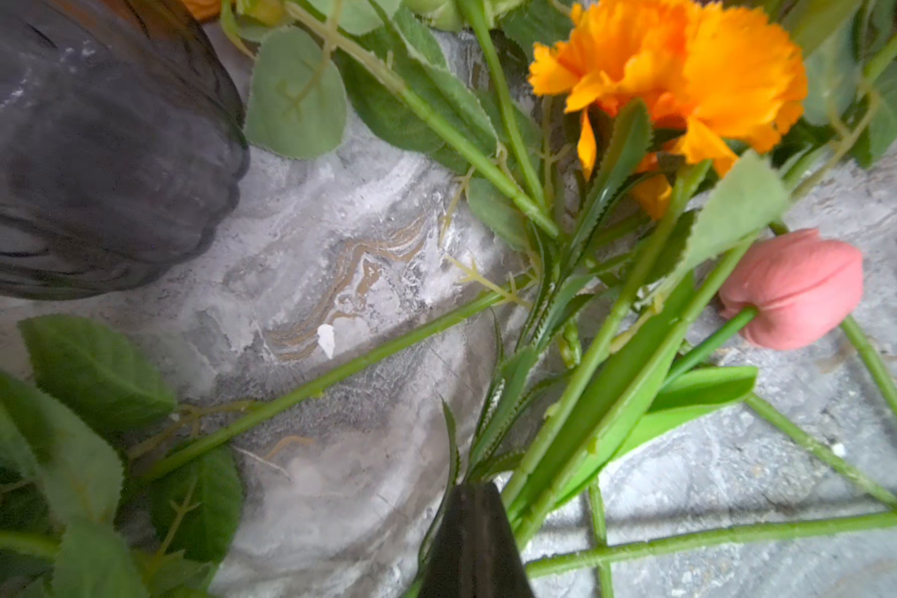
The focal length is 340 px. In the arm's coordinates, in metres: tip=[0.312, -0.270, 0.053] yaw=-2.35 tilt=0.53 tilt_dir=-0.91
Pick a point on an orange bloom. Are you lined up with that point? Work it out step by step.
Orange bloom: pixel (711, 65)
Going straight down, the gripper lands at: (468, 458)
Gap right in the image: about 0.049 m
Gap up in the image: about 0.097 m
Image right, in the arm's axes = (cos(yaw), sin(yaw)) = (cos(-2.35), sin(-2.35)) = (-0.703, -0.711)
Image up, in the arm's axes = (-sin(yaw), cos(yaw)) = (0.711, -0.703)
Move = gap right * image right + gap up * image up = 0.049 * (-0.703, -0.711) + 0.097 * (0.711, -0.703) = (0.035, -0.103) m
New position = tip + move = (0.312, -0.270) + (0.035, -0.103) = (0.347, -0.373) m
Length of the move = sqrt(0.035^2 + (-0.103)^2) = 0.109 m
Lined up (within 0.02 m)? 0.109 >= 0.02, so no
